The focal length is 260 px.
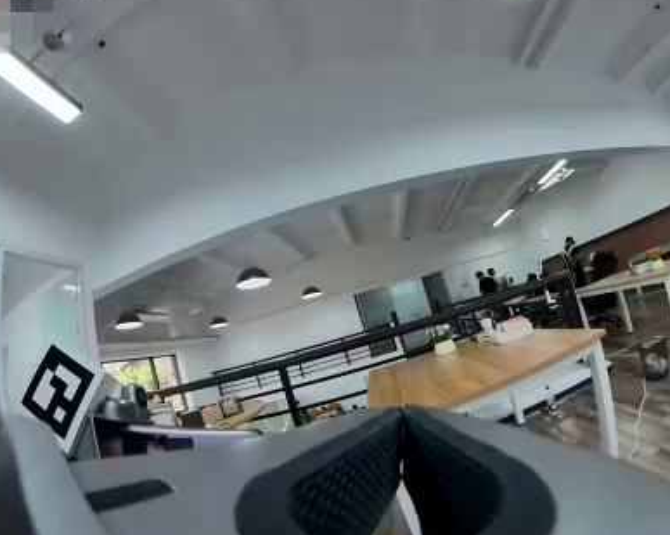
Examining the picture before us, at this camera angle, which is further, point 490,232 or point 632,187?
point 490,232

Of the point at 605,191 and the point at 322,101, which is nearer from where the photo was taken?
the point at 322,101

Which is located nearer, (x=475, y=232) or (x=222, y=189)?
(x=222, y=189)

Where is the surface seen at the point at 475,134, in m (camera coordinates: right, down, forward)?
(1.320, -1.351, 2.168)

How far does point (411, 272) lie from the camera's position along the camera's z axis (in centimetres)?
730.7

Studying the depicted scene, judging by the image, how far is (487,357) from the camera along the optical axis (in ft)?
3.479

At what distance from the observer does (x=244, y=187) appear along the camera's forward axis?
8.071ft

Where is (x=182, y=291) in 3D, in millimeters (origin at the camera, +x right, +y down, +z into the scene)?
(-4206, 629, 7010)

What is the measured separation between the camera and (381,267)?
7.543 metres

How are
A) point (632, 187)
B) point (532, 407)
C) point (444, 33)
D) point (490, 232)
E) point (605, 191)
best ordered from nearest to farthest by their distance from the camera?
point (532, 407), point (444, 33), point (632, 187), point (605, 191), point (490, 232)

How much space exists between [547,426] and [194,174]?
12.626 feet

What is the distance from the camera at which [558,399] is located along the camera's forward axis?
57.98 inches

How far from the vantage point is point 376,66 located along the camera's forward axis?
248.2cm

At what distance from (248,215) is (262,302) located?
19.447 ft

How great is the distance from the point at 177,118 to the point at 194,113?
243 mm

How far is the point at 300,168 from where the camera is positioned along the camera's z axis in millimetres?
2387

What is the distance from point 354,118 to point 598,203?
5.510m

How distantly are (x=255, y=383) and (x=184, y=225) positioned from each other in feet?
23.266

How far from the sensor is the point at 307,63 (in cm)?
262.2

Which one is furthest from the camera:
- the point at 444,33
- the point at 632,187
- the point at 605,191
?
the point at 605,191

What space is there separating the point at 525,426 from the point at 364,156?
103.48 inches

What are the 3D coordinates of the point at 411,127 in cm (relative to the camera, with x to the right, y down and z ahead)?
(68.6, -137.8, 229.4)

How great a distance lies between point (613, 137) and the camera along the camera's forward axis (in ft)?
6.023
